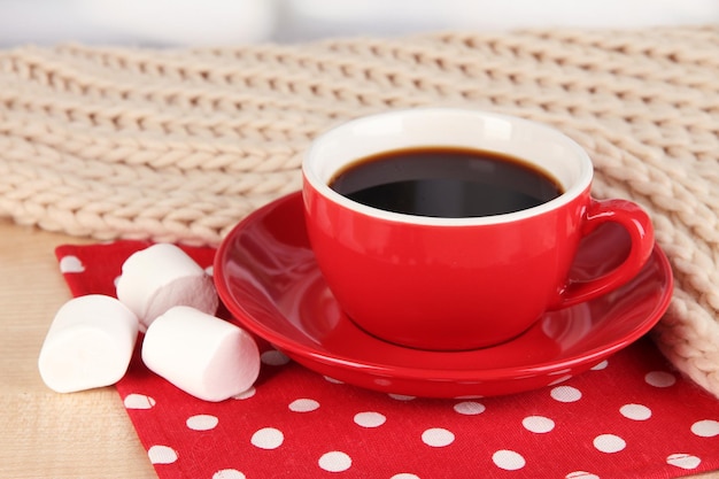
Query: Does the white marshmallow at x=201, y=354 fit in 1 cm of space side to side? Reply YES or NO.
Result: NO
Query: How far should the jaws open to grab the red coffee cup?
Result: about 7.7 cm
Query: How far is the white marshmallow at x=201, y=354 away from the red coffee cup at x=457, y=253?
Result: about 8.7 cm
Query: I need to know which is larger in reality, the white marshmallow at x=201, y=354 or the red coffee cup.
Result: the red coffee cup
